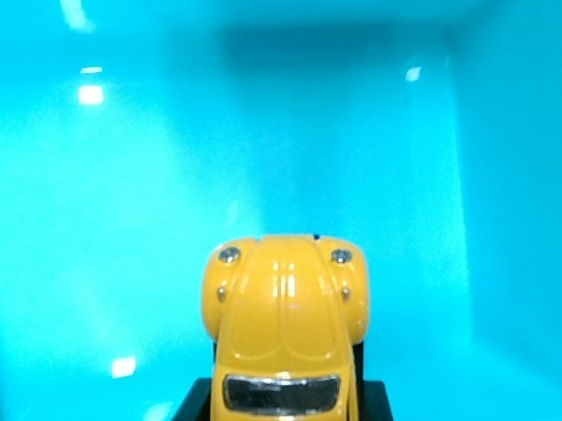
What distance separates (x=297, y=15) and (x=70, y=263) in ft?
0.63

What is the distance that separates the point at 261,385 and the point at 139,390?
0.623ft

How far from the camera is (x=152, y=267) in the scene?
0.29 metres

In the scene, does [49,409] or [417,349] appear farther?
[417,349]

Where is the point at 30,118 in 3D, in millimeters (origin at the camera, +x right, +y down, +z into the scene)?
(-135, -50, 275)

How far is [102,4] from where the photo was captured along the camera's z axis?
259 mm

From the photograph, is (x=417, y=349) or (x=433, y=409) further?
(x=417, y=349)

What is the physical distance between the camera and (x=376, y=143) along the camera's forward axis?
0.30m

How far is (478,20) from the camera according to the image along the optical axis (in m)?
0.29

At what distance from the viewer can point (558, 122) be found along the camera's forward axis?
24.3 cm

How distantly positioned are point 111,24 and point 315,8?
113 mm

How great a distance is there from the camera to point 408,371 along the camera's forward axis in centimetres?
30.5

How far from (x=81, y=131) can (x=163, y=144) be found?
1.75 inches

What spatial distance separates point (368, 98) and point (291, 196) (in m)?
0.08

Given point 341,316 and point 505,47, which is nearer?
point 341,316

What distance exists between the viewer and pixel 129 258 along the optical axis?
11.23 inches

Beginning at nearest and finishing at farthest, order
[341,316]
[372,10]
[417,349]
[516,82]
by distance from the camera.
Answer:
[341,316] < [516,82] < [372,10] < [417,349]

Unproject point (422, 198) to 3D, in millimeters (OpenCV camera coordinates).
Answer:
(93, -8, 309)

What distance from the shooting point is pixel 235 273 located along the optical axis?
0.14 meters

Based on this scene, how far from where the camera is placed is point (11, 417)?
0.27 meters

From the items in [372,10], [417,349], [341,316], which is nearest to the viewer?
[341,316]

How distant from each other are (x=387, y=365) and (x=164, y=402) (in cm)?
14.0

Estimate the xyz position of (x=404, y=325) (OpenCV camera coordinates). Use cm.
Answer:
(8.1, 7.6, 30.7)
